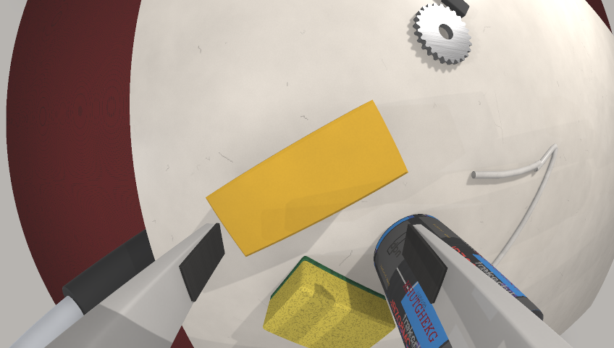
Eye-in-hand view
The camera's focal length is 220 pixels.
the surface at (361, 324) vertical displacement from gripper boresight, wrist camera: down by 3.4 inches
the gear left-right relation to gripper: right
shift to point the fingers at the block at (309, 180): left by 0.1 inches, up by 1.0 inches
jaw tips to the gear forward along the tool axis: 2.4 inches
